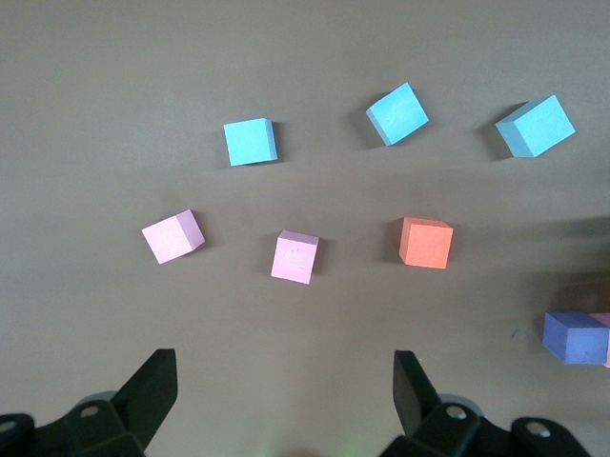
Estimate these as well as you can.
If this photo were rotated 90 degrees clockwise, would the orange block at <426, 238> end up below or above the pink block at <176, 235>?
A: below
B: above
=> A: below
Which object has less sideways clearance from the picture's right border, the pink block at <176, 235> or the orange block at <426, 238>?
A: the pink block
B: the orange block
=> B: the orange block
